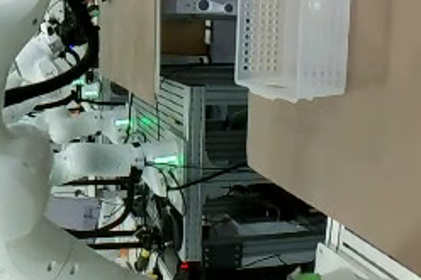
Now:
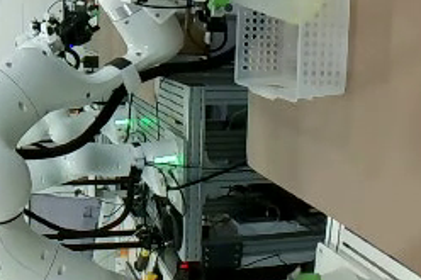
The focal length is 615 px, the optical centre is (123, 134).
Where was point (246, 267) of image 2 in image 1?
[247, 267]
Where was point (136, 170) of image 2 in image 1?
[136, 170]
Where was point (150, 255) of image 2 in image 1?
[150, 255]
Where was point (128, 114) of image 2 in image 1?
[128, 114]
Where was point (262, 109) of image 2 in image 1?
[262, 109]
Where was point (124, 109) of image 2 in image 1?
[124, 109]
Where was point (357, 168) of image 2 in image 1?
[357, 169]
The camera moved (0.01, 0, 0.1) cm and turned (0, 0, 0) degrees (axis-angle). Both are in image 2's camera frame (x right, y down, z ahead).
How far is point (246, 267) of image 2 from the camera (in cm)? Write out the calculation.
Match in image 1: (247, 267)
Lens distortion: too large to triangulate
Estimated depth ≈ 217.8 cm
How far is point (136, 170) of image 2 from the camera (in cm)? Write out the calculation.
Match in image 1: (136, 170)
Lens distortion: small
Without the rotation = (136, 170) rotated by (0, 0, 0) degrees = (136, 170)
Parallax in x = 136 - 136 = 0 px, too small to triangulate
Estimated depth ≈ 199.1 cm
